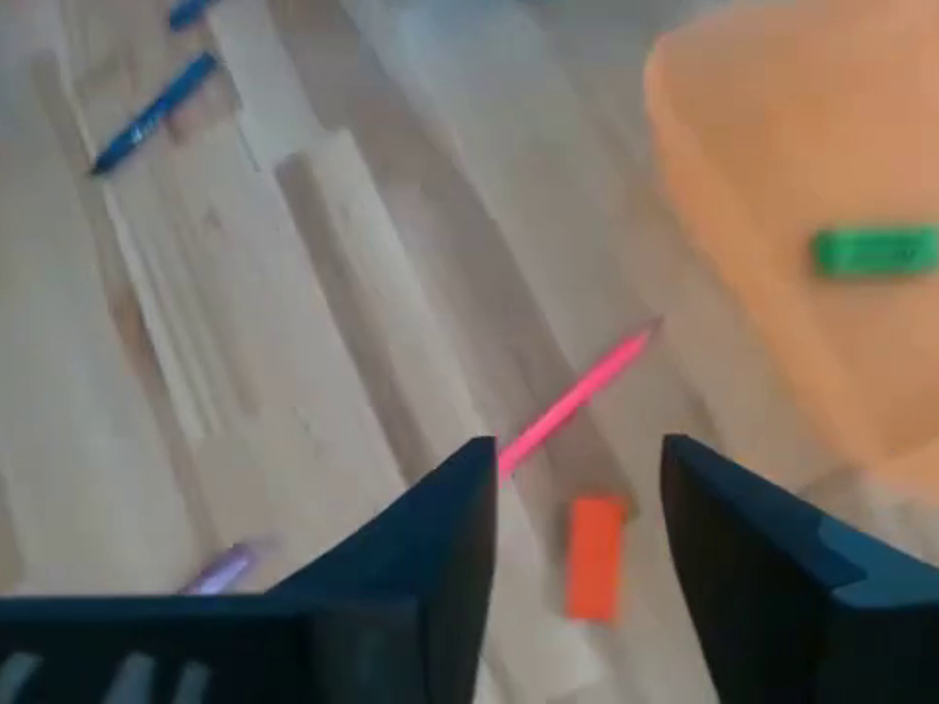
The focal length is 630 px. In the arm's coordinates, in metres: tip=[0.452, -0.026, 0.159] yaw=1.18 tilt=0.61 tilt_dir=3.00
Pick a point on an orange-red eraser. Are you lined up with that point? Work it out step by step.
Orange-red eraser: at (595, 548)
Spot straight below the gripper: (620, 485)
Gap right in the image ≈ -0.010 m
Gap up in the image ≈ -0.025 m
Image right, in the arm's axes = (cos(yaw), sin(yaw)) = (cos(1.18), sin(1.18)) = (0.381, 0.925)
Image up, in the arm's axes = (-sin(yaw), cos(yaw)) = (-0.925, 0.381)
Move = gap right · image right + gap up · image up = -0.010 · (0.381, 0.925) + (-0.025) · (-0.925, 0.381) = (0.019, -0.019) m
Goal = tip + move = (0.452, -0.026) + (0.019, -0.019) = (0.471, -0.045) m
Distance to move = √(0.019² + (-0.019)²) = 0.027 m
Lined up (within 0.02 m)? 0.027 ≥ 0.02, so no
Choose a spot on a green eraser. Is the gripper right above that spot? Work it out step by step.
Green eraser: at (891, 251)
Spot straight below the gripper: (620, 485)
Gap right in the image ≈ 0.115 m
Gap up in the image ≈ 0.094 m
Image right, in the arm's axes = (cos(yaw), sin(yaw)) = (cos(1.18), sin(1.18)) = (0.381, 0.925)
Image up, in the arm's axes = (-sin(yaw), cos(yaw)) = (-0.925, 0.381)
Move = gap right · image right + gap up · image up = 0.115 · (0.381, 0.925) + 0.094 · (-0.925, 0.381) = (-0.043, 0.142) m
Goal = tip + move = (0.452, -0.026) + (-0.043, 0.142) = (0.409, 0.116) m
Distance to move = √((-0.043)² + 0.142²) = 0.148 m
Lined up (within 0.02 m)? 0.148 ≥ 0.02, so no
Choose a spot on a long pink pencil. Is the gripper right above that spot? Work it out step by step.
Long pink pencil: at (625, 352)
Spot straight below the gripper: (620, 485)
Gap right in the image ≈ 0.004 m
Gap up in the image ≈ 0.056 m
Image right, in the arm's axes = (cos(yaw), sin(yaw)) = (cos(1.18), sin(1.18)) = (0.381, 0.925)
Image up, in the arm's axes = (-sin(yaw), cos(yaw)) = (-0.925, 0.381)
Move = gap right · image right + gap up · image up = 0.004 · (0.381, 0.925) + 0.056 · (-0.925, 0.381) = (-0.050, 0.025) m
Goal = tip + move = (0.452, -0.026) + (-0.050, 0.025) = (0.402, -0.001) m
Distance to move = √((-0.050)² + 0.025²) = 0.056 m
Lined up (within 0.02 m)? 0.056 ≥ 0.02, so no
